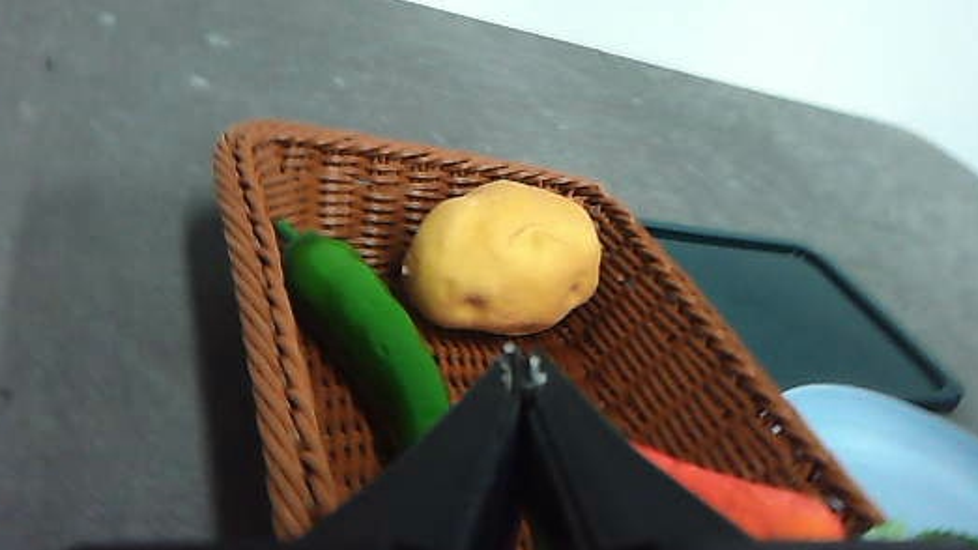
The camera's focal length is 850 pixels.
Distance from the claw tips to the brown wicker basket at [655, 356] is estimated at 9.5 inches.
The gap between the jaw tips and the rounded yellow-brown potato is about 8.2 inches.
The up/down move of the end effector in its own frame that lines it up with the carrot is 4.1 inches down.
Seen from the wrist camera, the carrot is offset from the fingertips by 2.9 inches to the right.
Ignoring sideways offset, the carrot is ahead of the fingertips along the approach axis by 4.0 inches.
Right now, the pepper at [382, 354] is 6.9 inches from the gripper tips.
